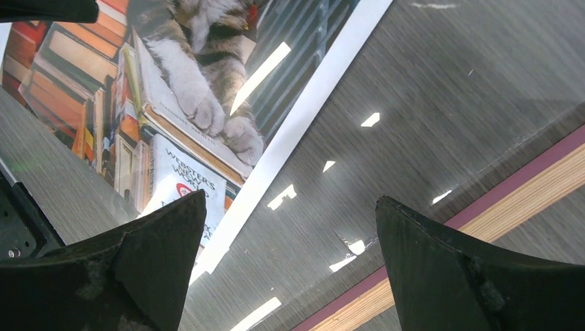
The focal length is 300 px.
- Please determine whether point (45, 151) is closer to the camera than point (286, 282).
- Nope.
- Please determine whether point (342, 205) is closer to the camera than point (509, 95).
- Nope.
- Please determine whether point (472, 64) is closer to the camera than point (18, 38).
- Yep.
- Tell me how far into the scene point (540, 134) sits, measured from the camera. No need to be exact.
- 6 in.
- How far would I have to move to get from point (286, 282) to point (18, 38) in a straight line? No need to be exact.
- 13 in.
